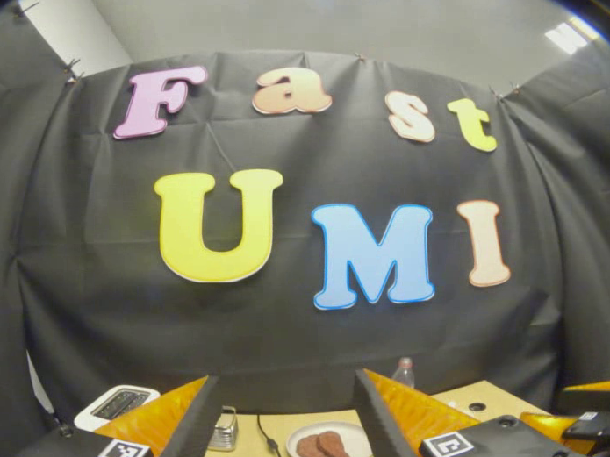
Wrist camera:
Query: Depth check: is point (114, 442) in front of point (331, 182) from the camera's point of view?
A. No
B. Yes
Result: B
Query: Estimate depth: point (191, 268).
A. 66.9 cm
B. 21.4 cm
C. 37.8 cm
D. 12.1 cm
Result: A
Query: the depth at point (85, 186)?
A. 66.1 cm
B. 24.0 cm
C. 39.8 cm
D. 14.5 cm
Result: A
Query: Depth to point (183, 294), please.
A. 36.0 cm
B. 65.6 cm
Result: B
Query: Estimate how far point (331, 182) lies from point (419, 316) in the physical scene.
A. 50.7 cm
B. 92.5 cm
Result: A
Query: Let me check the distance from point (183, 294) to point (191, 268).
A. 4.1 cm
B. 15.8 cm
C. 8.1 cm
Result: C
